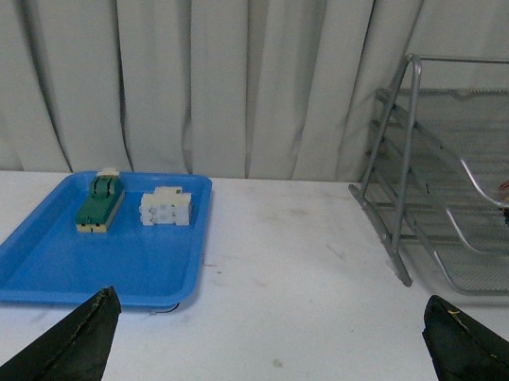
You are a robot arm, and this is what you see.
- Lateral offset direction of the rack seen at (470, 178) relative to the TCP: left or right? Tell me briefly.
- Right, judging by the image.
- For this image, determine the depth of the rack. Tell me briefly.
- It's roughly 370 mm from the lens.
